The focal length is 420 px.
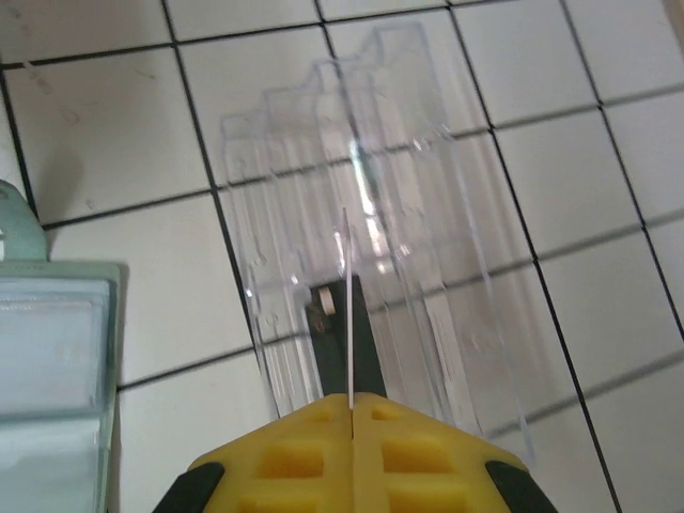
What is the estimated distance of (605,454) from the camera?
28.6cm

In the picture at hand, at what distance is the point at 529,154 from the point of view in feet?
1.01

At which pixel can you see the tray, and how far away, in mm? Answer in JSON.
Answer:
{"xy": [428, 192], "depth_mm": 287}

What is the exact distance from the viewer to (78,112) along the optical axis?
0.25 m

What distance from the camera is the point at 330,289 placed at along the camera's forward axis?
21.4cm

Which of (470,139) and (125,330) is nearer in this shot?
(125,330)

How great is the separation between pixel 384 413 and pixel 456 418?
21.2cm

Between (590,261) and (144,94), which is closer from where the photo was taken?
(144,94)

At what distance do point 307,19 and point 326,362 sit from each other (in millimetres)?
231

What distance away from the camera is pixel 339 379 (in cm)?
21.0

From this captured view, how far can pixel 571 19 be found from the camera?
1.096 feet

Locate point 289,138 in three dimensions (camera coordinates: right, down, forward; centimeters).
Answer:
(-3.4, -8.0, 27.4)

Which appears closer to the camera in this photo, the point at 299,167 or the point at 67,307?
the point at 67,307

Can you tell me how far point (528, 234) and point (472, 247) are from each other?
0.148 ft

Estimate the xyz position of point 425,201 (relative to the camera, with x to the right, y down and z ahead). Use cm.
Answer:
(5.7, -4.0, 28.6)

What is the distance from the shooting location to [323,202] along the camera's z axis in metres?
0.27

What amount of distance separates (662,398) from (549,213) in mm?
155

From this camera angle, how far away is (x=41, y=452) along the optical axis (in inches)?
8.53
